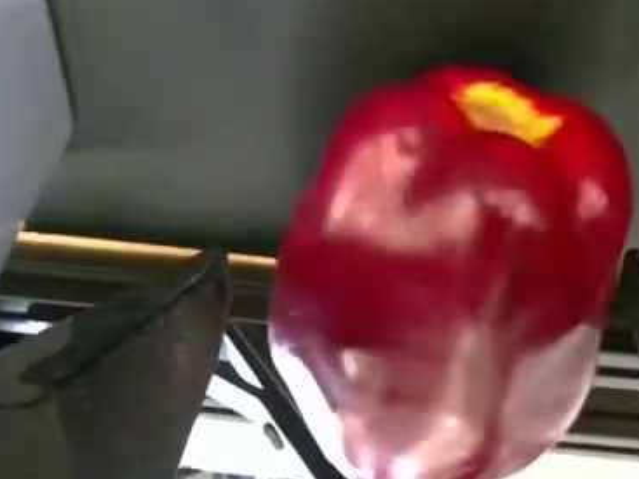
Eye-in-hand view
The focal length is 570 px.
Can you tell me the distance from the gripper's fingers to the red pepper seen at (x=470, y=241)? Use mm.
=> 22 mm
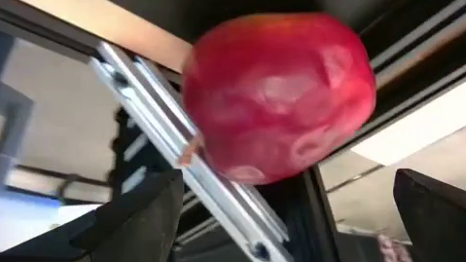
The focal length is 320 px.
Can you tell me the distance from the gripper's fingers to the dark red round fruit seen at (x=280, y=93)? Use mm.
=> 35 mm
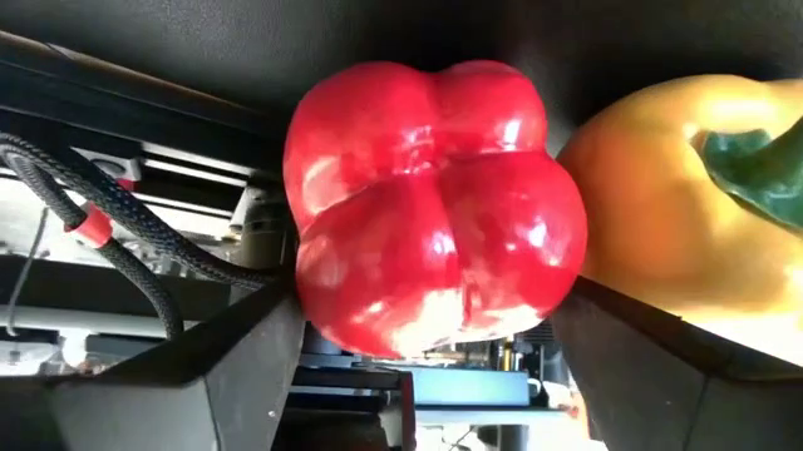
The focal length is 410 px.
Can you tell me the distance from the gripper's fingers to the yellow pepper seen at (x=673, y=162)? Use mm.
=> 63 mm
